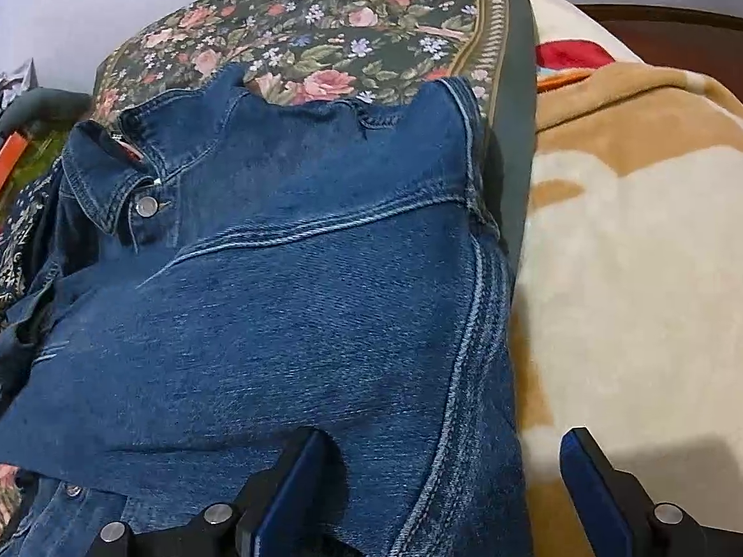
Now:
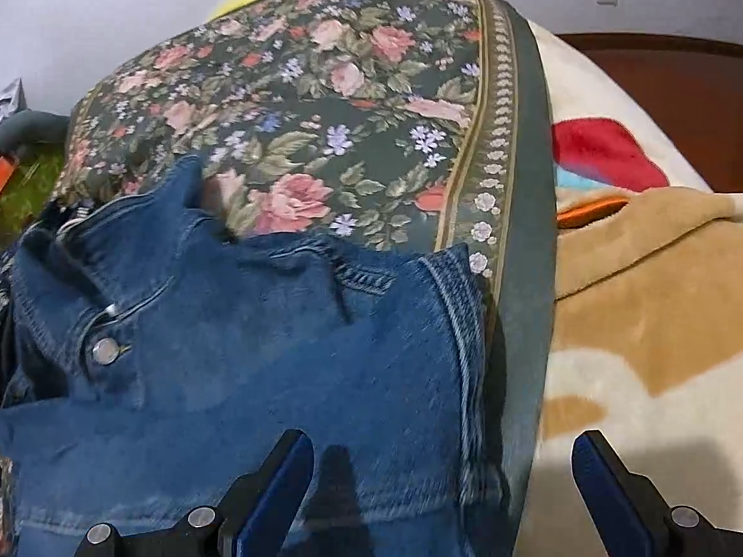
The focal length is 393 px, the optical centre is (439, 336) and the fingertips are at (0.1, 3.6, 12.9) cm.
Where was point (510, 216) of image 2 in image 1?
[499, 82]
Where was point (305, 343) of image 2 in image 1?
[334, 159]
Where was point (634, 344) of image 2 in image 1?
[603, 151]
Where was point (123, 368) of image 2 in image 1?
[161, 219]
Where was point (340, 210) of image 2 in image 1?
[363, 89]
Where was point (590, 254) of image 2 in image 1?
[564, 101]
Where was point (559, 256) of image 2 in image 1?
[539, 105]
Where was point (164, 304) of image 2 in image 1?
[207, 163]
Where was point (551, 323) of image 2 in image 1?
[534, 145]
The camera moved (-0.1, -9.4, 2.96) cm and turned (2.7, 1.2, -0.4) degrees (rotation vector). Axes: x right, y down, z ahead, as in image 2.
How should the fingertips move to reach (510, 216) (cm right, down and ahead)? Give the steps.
In image 1: (499, 82)
Lens distortion: too large to triangulate
Depth by eye: about 20.0 cm
Right of the camera: about 3.8 cm
Down from the camera: about -6.4 cm
From the fingertips = (right, down, depth) - fingertips = (3.8, -6.4, 20.0) - (0.1, 3.6, 12.9) = (3.7, -10.0, 7.1) cm
Between the fingers? no
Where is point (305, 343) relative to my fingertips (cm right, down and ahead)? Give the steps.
In image 1: (334, 159)
Lens distortion: too large to triangulate
Depth by eye: about 16.8 cm
Right of the camera: about -5.9 cm
Down from the camera: about 0.3 cm
From the fingertips = (right, down, depth) - fingertips = (-5.9, 0.3, 16.8) - (0.1, 3.6, 12.9) = (-6.0, -3.3, 3.9) cm
Between the fingers? no
